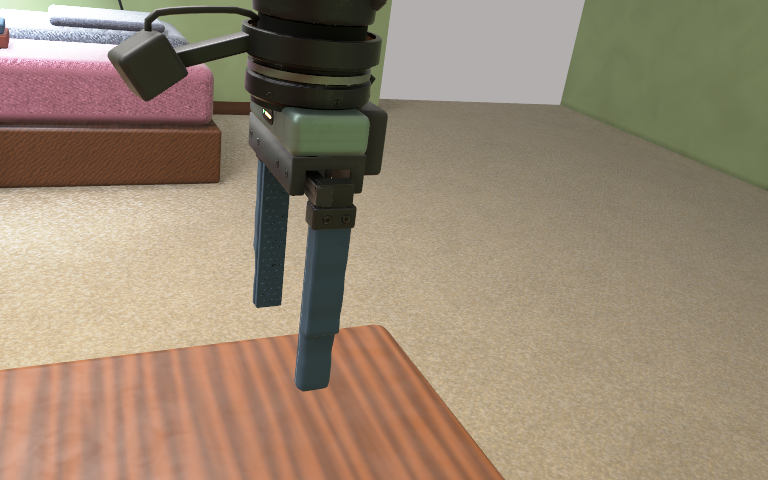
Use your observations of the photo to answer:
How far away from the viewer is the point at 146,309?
7.469 ft

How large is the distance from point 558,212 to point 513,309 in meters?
1.249

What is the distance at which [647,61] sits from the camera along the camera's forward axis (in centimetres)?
554.7

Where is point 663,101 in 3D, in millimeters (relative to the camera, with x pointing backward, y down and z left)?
(-5425, -1102, -2225)

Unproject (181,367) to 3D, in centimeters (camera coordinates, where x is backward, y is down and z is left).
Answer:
(-73.5, 13.8, 21.8)

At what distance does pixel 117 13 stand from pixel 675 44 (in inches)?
159.29

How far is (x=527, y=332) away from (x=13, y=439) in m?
2.055

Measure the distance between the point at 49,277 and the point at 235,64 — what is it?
250.5cm

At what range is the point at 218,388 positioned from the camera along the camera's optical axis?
0.711 metres

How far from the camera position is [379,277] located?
8.911ft

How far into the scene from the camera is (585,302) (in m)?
2.755

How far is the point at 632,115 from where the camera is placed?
18.782 ft

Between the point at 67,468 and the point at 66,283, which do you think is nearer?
the point at 67,468

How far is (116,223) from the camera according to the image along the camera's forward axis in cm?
285.0

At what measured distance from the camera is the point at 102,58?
10.080 feet

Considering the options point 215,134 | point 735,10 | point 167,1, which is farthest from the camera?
point 735,10

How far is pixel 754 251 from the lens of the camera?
355.4 cm

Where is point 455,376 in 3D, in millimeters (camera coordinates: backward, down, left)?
(-2158, 432, -226)

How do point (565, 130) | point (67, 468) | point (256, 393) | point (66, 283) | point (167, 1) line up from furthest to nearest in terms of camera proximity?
point (565, 130) > point (167, 1) > point (66, 283) > point (256, 393) > point (67, 468)

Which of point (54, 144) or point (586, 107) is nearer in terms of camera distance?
point (54, 144)

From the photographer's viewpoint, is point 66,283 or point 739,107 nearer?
point 66,283

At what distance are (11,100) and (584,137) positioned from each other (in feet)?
13.322

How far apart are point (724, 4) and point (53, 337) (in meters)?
4.872
